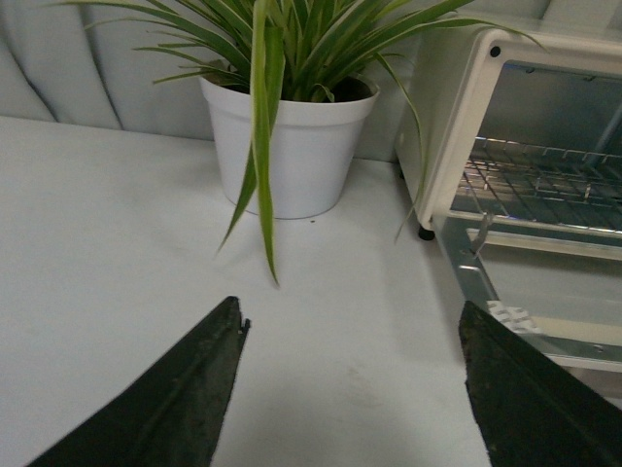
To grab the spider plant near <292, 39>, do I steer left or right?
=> Left.
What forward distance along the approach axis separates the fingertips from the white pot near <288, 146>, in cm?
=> Around 26.5 cm.
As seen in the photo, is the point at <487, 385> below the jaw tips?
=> Yes.
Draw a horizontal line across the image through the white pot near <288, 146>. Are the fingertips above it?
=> No.
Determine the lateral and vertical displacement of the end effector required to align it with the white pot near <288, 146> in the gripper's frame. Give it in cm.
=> Left by 3.0 cm, down by 3.6 cm.
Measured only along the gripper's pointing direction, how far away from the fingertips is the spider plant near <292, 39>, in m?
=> Around 0.308 m.
